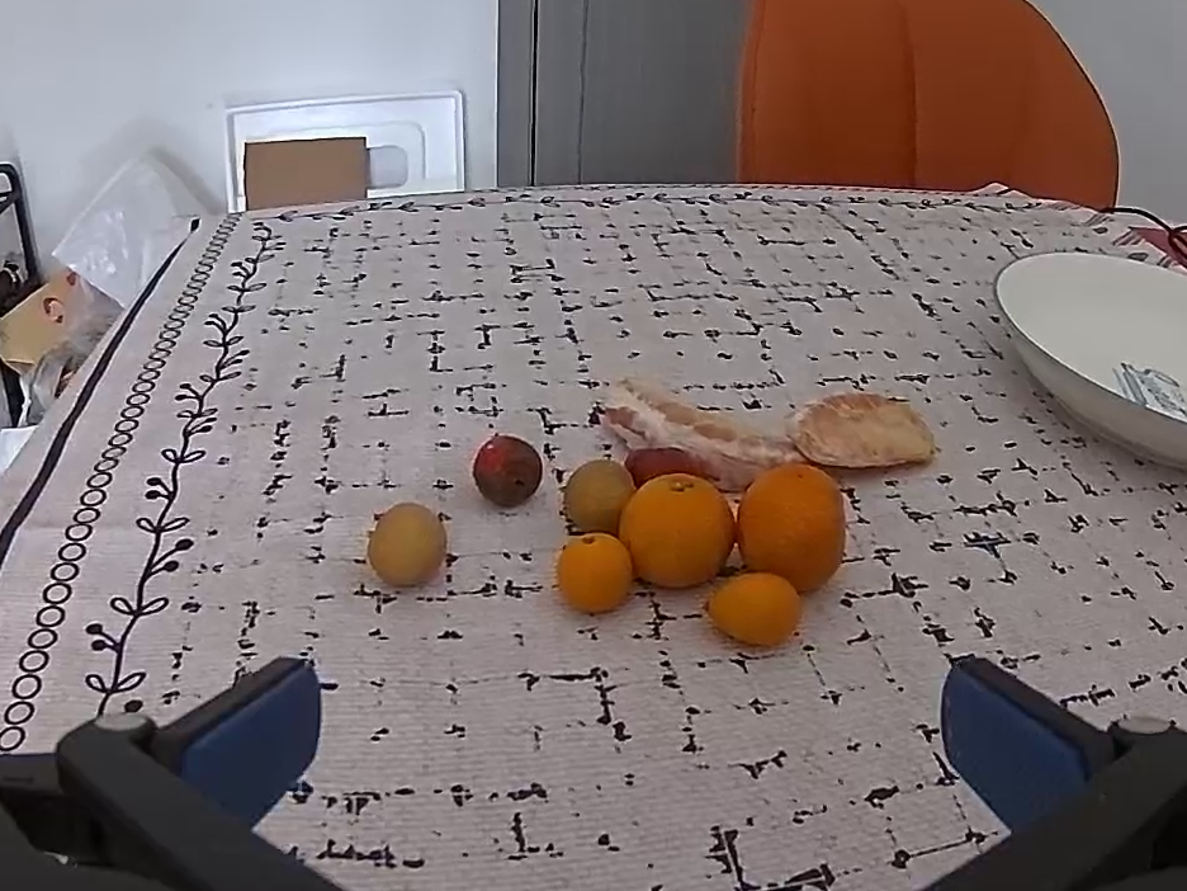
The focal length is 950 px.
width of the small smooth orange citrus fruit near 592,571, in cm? 2.5cm
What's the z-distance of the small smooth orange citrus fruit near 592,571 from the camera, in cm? 29.8cm
